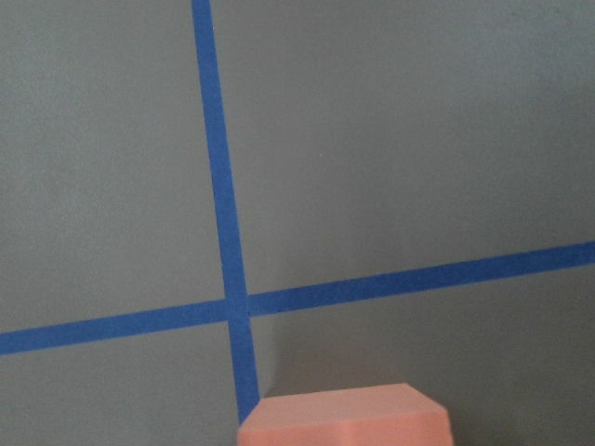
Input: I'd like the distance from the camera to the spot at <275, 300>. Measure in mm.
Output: About 197 mm
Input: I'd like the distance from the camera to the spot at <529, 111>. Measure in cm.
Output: About 20.9 cm
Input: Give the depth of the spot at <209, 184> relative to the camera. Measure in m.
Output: About 0.210 m
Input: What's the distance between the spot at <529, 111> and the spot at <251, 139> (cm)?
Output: About 13.6 cm
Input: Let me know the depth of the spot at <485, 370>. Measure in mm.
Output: About 187 mm
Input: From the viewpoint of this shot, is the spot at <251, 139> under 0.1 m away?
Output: No
